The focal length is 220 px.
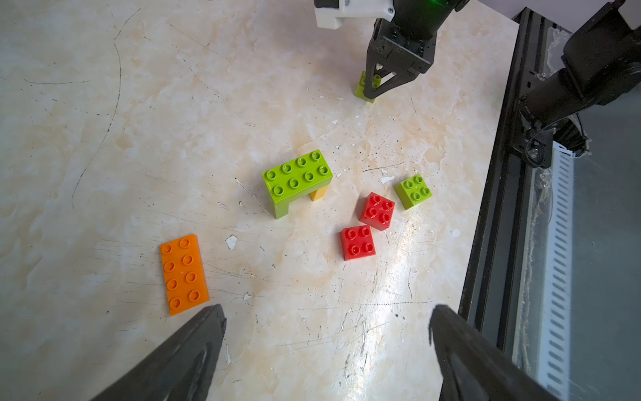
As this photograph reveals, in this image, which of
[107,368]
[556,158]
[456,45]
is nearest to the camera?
[107,368]

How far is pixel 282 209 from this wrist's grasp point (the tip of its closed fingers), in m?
0.15

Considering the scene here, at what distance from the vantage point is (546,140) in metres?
0.36

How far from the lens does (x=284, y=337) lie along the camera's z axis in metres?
0.22

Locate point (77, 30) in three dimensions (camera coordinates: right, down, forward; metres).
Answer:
(-0.325, -0.198, 0.294)

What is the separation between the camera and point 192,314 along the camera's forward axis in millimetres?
213

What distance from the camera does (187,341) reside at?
7.5 centimetres

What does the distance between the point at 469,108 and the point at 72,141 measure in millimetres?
543

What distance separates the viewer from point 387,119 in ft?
1.10

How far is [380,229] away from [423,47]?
0.638 feet

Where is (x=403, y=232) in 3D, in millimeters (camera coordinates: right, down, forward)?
(101, 47, 279)

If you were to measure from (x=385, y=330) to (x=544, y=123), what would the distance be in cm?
39.5

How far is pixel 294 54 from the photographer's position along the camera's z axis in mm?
348

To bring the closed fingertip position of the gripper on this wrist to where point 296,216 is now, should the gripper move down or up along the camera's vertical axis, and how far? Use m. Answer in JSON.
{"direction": "up", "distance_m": 0.024}

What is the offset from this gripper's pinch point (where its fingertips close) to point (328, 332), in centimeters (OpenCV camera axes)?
(0.5, 8.3, 13.2)

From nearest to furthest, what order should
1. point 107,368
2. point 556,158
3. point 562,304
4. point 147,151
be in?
point 107,368
point 147,151
point 562,304
point 556,158

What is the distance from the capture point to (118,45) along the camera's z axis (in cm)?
29.8

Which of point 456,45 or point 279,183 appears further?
point 456,45

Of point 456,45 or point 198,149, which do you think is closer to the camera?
point 198,149

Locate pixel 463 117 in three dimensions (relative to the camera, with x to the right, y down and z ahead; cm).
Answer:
(22.9, -11.3, 36.5)

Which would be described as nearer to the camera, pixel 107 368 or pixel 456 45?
pixel 107 368

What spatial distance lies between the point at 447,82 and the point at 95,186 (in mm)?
510

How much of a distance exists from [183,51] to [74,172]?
194 millimetres

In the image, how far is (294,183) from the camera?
214mm

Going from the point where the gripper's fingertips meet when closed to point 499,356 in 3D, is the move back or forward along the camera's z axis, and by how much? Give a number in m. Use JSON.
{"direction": "back", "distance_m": 0.028}

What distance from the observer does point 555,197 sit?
33.8 cm

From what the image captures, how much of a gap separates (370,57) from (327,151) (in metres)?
0.11
